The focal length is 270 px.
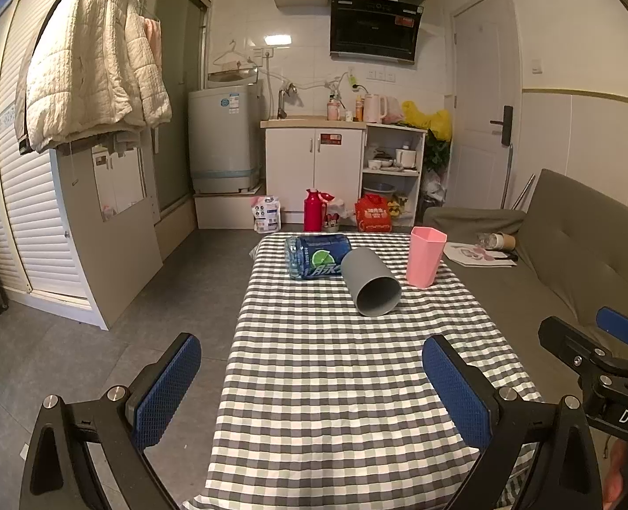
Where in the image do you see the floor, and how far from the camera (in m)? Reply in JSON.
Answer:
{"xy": [167, 310], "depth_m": 1.123}

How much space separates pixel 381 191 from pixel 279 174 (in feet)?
2.606

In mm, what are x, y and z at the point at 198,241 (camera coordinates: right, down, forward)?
(-818, -100, 1807)

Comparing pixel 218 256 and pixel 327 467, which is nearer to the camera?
pixel 327 467

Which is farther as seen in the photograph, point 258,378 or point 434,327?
point 434,327

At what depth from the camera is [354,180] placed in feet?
6.383

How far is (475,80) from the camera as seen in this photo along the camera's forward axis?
1426 mm

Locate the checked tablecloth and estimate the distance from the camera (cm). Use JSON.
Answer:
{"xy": [343, 376], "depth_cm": 29.2}

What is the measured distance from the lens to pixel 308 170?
192.0 cm

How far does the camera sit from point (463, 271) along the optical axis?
35.66 inches

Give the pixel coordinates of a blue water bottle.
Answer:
[316,257]

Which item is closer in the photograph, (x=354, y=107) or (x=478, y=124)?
(x=478, y=124)

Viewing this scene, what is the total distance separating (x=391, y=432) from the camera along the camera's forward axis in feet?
0.727

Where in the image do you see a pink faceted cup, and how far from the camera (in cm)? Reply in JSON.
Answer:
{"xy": [426, 257], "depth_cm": 42.5}

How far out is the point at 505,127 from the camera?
1.181 m

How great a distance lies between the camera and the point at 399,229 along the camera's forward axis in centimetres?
206.5

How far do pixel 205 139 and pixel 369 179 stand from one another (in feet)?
4.231

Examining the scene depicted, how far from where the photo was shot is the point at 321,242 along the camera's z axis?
462mm

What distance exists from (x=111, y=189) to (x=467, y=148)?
2298 millimetres

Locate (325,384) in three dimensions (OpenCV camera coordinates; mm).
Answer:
(13, 145, 281)

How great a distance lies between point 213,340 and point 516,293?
117.4 centimetres

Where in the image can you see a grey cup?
(371, 282)
